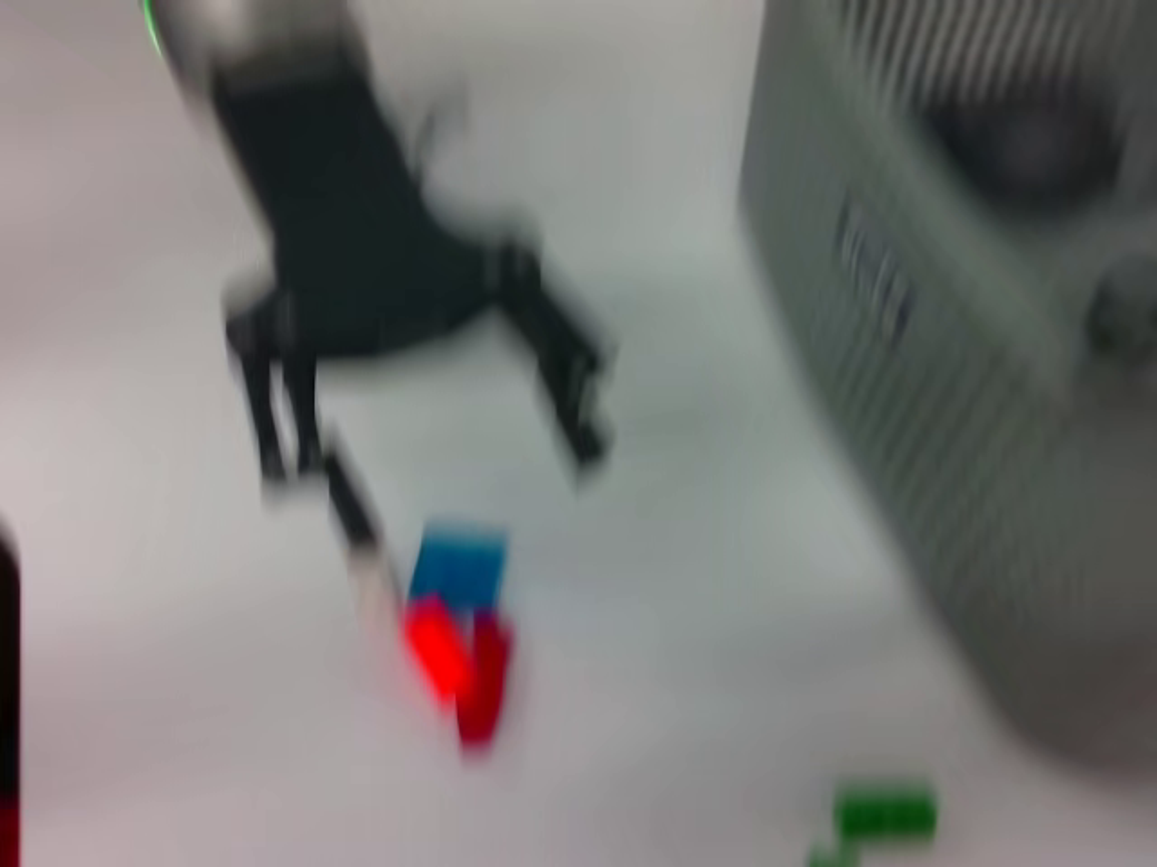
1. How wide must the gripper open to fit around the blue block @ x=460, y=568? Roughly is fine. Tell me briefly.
About 3 cm across.
